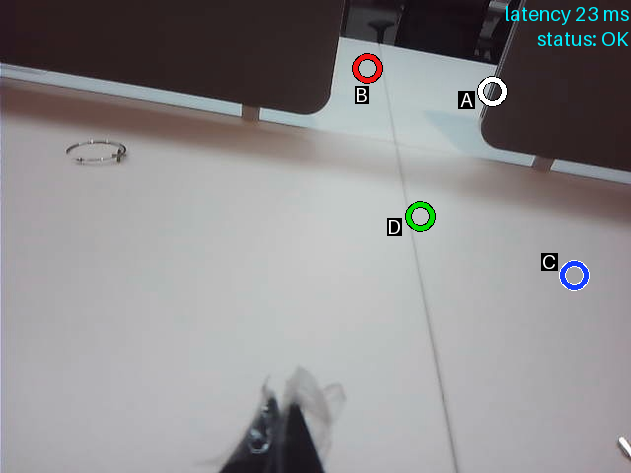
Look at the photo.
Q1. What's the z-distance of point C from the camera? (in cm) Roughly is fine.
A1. 41 centimetres.

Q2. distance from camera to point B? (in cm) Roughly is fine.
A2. 95 centimetres.

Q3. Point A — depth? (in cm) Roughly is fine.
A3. 56 centimetres.

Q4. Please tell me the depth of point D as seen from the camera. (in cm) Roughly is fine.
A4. 46 centimetres.

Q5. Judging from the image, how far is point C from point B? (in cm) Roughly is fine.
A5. 69 centimetres.

